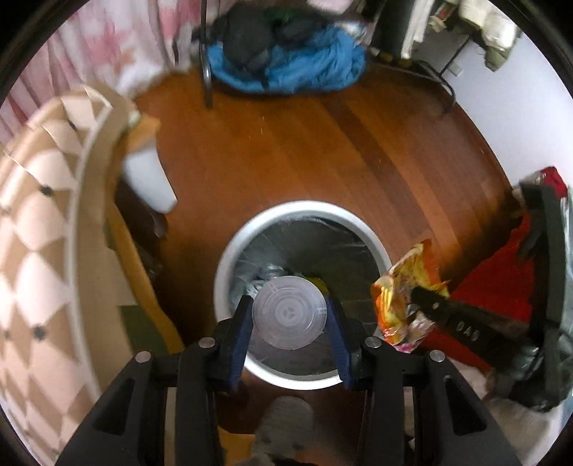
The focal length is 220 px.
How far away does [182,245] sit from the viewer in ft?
1.706

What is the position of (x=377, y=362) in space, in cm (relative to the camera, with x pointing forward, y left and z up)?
(6.4, -3.1, -4.1)

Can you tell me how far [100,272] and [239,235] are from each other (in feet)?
0.561

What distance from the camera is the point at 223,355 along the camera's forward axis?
7.2 centimetres

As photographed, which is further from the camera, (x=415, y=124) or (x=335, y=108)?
(x=415, y=124)

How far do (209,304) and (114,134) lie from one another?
0.421 metres

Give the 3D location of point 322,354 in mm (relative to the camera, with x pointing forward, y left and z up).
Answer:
(317, -54, -176)

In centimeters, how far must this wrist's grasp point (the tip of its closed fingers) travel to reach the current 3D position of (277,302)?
0.7

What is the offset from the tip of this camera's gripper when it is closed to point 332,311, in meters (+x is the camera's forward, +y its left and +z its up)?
(-0.023, -0.023, 0.000)

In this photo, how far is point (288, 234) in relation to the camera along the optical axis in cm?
34.9

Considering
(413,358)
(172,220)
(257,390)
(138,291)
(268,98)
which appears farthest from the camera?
(268,98)

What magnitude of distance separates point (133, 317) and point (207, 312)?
32.6 centimetres

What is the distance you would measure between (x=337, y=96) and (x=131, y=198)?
0.827 meters

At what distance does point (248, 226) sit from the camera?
0.276 meters

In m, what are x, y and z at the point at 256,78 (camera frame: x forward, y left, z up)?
(0.552, 0.103, 0.525)

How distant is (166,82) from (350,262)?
1006mm

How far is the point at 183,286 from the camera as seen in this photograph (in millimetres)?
496

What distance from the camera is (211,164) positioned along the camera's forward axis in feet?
1.919

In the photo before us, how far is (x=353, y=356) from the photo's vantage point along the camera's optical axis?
7.0cm

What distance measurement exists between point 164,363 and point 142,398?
2.3 cm

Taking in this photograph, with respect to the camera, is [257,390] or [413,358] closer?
[413,358]

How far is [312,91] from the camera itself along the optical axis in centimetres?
68.7

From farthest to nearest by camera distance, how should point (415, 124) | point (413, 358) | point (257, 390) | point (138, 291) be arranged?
point (415, 124)
point (257, 390)
point (138, 291)
point (413, 358)

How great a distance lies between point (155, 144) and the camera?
1.207 feet

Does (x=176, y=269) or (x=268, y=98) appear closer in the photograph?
(x=176, y=269)

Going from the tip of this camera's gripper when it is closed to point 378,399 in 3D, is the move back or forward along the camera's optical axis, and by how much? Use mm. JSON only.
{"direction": "back", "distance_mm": 83}

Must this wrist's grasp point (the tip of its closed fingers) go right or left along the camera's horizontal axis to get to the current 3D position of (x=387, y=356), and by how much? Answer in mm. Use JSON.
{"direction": "right", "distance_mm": 36}
